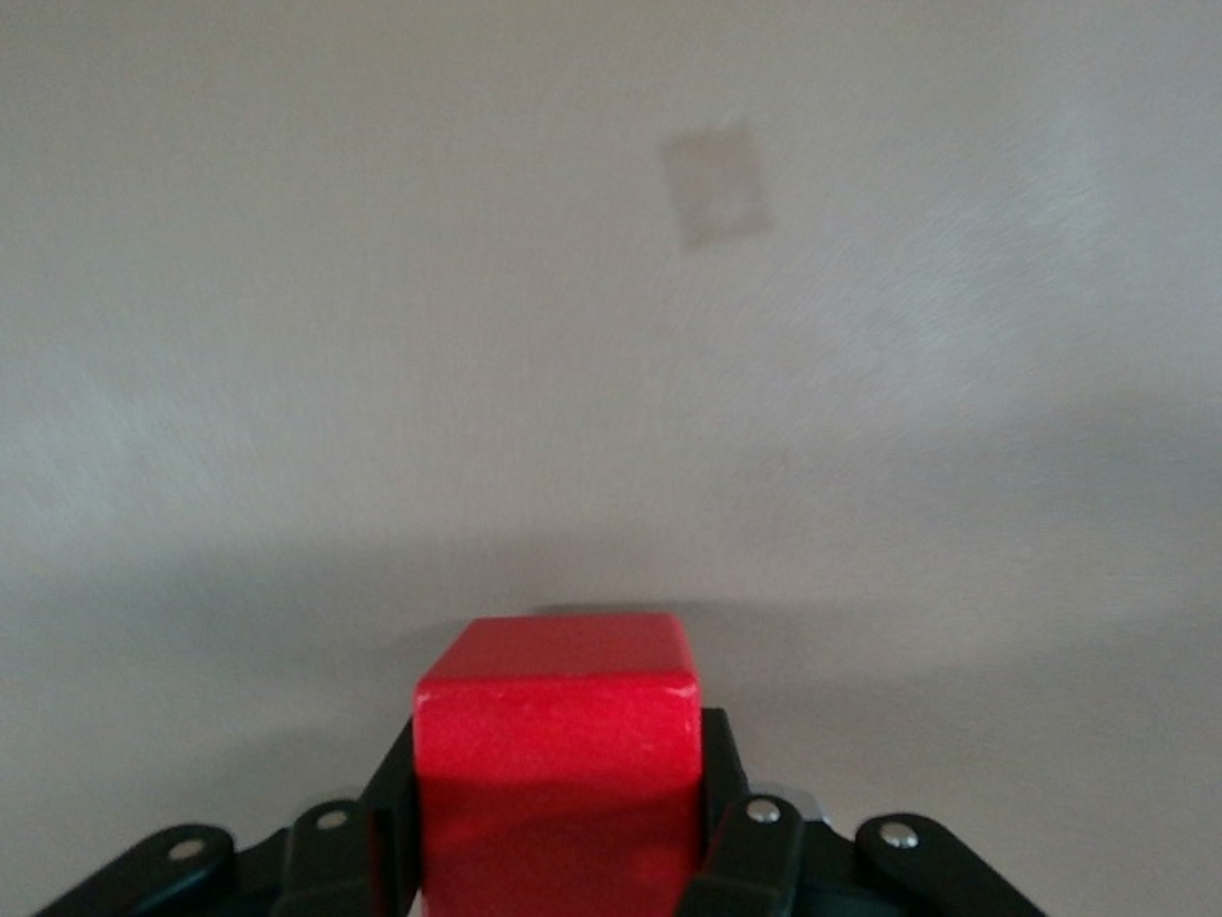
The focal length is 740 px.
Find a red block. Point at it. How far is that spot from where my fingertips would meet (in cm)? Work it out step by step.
Where the fingertips would meet: pixel (570, 746), depth ~ 16.4 cm
Red block: pixel (558, 725), depth ~ 12.8 cm
Forward = object depth - fingertip depth = 12.8 - 16.4 = -3.6 cm
Right of the fingertips ~ 0.0 cm
Down from the fingertips ~ -1.8 cm
Distance = sqrt(forward**2 + right**2 + down**2) = sqrt((-3.6)**2 + 0.0**2 + (-1.8)**2) = 4.0 cm
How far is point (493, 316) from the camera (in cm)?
18.5
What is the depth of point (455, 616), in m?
0.186
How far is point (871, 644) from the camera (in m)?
0.186
